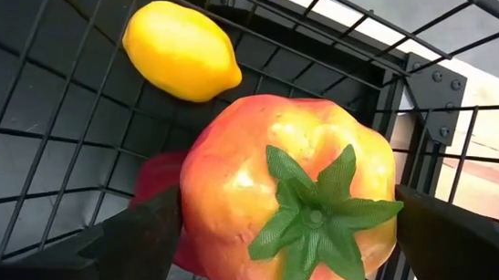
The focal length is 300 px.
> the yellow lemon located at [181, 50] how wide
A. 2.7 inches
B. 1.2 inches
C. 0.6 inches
A.
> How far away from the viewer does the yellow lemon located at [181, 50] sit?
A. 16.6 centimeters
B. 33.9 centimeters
A.
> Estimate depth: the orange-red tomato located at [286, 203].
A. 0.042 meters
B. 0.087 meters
B.
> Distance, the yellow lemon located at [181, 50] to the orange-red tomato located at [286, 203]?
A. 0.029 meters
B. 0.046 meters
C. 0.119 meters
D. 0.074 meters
C.
